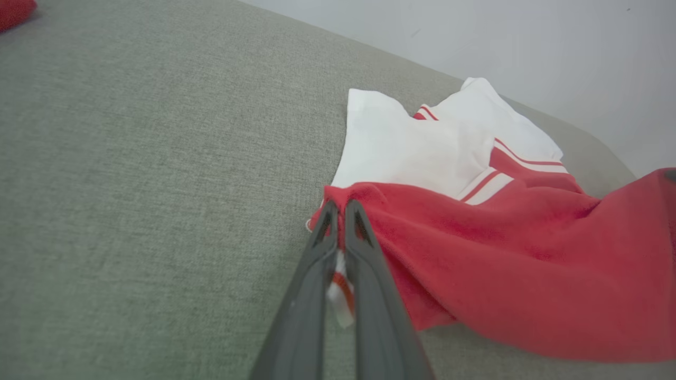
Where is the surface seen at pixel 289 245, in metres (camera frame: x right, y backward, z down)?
(-0.024, -0.129, 0.023)

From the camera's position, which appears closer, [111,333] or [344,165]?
[111,333]

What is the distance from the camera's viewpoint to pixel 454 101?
0.856 feet

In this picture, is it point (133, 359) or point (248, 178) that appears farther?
point (248, 178)

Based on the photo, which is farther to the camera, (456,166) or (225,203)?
(456,166)

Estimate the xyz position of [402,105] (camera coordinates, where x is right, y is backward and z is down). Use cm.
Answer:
(6.1, -23.8, -9.0)

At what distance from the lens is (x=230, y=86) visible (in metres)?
0.176

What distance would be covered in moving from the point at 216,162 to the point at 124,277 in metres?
0.068

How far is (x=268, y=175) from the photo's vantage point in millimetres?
146

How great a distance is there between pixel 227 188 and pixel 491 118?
25.8 cm

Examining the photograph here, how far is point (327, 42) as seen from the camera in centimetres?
28.0

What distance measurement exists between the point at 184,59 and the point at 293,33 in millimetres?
133

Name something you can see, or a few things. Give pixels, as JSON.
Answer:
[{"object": "red-and-white shirt", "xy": [476, 253]}]

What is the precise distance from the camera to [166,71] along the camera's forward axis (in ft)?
0.543

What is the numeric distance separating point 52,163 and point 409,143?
0.206 meters

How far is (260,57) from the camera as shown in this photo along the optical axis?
210mm

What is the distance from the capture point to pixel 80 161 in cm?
11.7

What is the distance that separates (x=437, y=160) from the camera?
191mm
